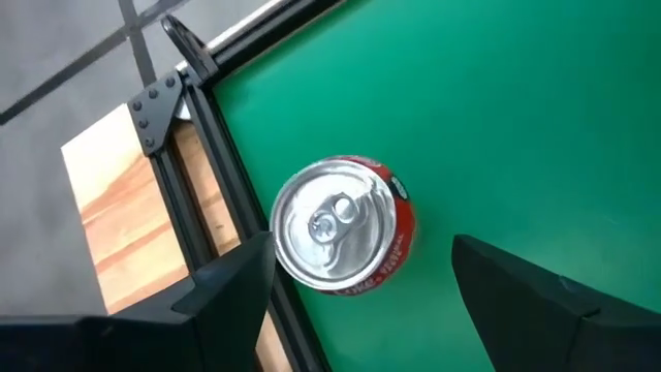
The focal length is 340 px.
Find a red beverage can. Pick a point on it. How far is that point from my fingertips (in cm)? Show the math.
Where the fingertips would meet: at (364, 247), depth ≈ 11.0 cm
Red beverage can: at (341, 224), depth ≈ 13.4 cm
Ahead = object depth - fingertip depth = 13.4 - 11.0 = 2.4 cm
Right of the fingertips ≈ -0.7 cm
Down from the fingertips ≈ -0.5 cm
Distance = √(ahead² + right² + down²) = √(2.4² + (-0.7)² + (-0.5)²) = 2.5 cm
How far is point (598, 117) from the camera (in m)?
0.221
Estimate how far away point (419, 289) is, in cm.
23.7
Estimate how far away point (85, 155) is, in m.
0.339
